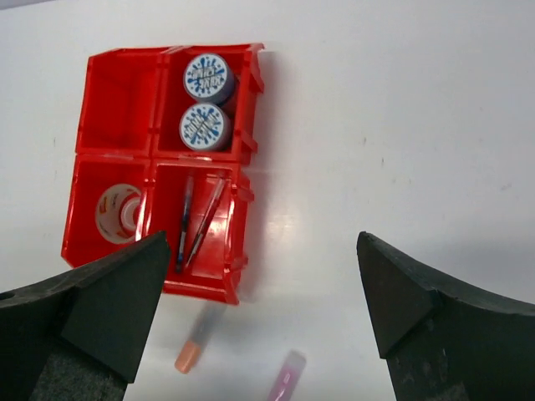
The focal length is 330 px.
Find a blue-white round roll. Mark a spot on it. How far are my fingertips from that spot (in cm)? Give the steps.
Where the fingertips would meet: pixel (261, 240), depth ≈ 14.9 cm
Blue-white round roll: pixel (209, 77), depth ≈ 42.1 cm
Forward = object depth - fingertip depth = 42.1 - 14.9 = 27.2 cm
Right of the fingertips ≈ -7.8 cm
Down from the fingertips ≈ -17.5 cm
Straight-line distance = √(forward² + right² + down²) = √(27.2² + (-7.8)² + (-17.5)²) = 33.3 cm
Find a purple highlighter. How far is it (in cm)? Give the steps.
Location: (287, 380)
Edges: (278, 374), (297, 383)
Size in the image = √((297 - 278)² + (383 - 374)²) = 21 px
Real size ≈ 2.7 cm
Distance = focal length × real size / size in the image = 330 × 2.7 / 21 = 42.4 cm
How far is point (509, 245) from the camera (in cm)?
38.8
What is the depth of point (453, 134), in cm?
41.5
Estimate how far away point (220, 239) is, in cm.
46.6
